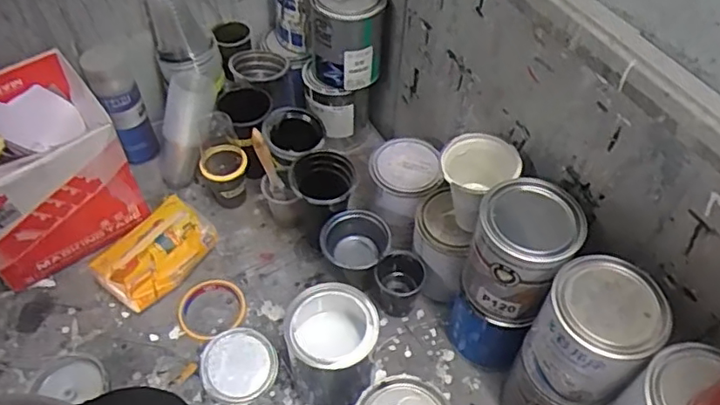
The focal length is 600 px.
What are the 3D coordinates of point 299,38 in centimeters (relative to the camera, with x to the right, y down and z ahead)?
(-10.0, -26.9, 97.9)

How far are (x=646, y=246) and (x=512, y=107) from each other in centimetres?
21.6

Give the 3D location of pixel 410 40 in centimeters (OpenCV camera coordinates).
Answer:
(7.4, -23.9, 87.9)

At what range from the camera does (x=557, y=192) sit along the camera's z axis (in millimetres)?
631

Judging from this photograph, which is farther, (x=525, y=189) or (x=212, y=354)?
(x=212, y=354)

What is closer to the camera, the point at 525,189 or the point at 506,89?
the point at 525,189

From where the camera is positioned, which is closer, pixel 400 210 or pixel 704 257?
pixel 704 257

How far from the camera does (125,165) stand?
86.4 cm

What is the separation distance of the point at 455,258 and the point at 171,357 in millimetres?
409

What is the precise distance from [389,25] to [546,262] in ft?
1.473

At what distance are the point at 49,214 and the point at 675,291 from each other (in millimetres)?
776

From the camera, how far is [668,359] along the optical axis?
1.741 ft

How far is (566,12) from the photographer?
1.681 ft

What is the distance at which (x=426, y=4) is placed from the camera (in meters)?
0.801

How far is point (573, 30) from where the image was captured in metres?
0.518

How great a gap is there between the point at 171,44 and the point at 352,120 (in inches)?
12.07

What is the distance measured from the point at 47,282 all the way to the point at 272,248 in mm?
333

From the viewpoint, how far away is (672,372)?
20.68 inches

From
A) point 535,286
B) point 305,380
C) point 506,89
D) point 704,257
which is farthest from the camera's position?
point 305,380

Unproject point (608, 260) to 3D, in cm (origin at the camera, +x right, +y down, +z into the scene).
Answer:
(24.8, 5.8, 59.5)

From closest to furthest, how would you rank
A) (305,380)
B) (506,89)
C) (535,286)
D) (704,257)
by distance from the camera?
(704,257), (535,286), (506,89), (305,380)

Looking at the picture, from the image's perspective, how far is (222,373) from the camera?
811mm

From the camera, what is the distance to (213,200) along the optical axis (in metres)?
0.981
